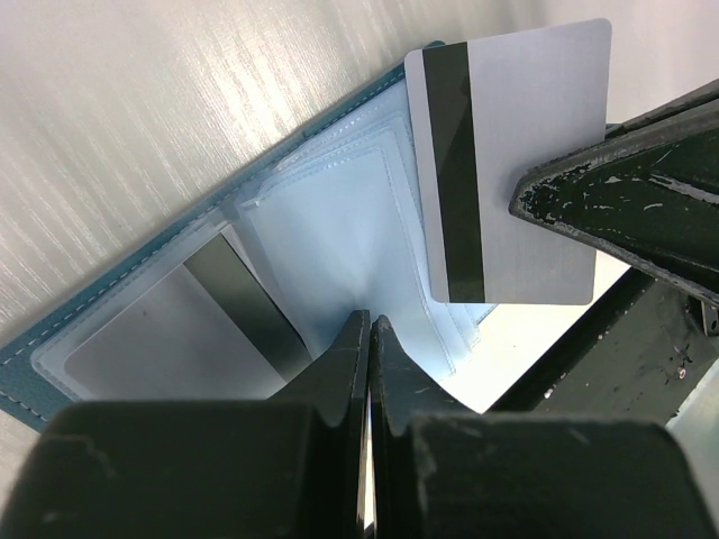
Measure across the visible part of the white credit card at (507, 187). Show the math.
True size ≈ 8.3 cm
Edges: (507, 35), (507, 302)
Apparent size = 302 − 35 = 267 px
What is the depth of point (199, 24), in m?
0.109
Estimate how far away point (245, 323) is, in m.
0.128
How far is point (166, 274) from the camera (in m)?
0.114
